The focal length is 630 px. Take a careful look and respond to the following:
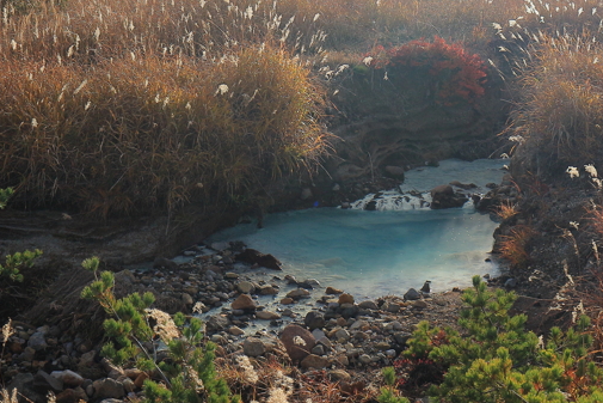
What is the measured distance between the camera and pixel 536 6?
33.9ft

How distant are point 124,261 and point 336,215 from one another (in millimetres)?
2450

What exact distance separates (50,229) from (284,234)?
2.22 metres

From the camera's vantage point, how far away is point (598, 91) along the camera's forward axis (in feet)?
22.7

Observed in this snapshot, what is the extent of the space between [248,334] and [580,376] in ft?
8.55

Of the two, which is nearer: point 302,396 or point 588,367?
point 588,367

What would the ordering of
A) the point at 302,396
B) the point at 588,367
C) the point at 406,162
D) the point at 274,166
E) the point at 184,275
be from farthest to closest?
1. the point at 406,162
2. the point at 274,166
3. the point at 184,275
4. the point at 302,396
5. the point at 588,367

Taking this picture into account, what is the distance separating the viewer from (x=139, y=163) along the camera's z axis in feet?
20.2

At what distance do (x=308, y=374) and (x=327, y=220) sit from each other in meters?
3.16

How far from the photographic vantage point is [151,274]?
5694 millimetres

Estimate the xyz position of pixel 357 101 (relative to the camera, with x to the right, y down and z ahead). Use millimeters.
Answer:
(774, -1370, 8442)

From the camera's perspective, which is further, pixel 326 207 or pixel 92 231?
pixel 326 207

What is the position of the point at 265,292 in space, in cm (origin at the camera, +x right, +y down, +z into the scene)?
(-29, 76, 555)

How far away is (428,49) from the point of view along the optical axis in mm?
8811

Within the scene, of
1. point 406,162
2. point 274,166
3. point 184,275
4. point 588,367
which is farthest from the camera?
point 406,162

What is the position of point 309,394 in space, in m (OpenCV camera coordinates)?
(0.06, 1.01, 3.49)

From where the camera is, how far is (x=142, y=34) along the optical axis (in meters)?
8.00

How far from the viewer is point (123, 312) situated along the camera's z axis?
233cm

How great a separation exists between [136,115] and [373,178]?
9.95 ft

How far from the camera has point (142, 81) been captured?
644 cm

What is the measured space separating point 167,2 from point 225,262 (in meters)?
4.54

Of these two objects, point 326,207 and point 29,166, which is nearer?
point 29,166

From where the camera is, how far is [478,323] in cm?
247
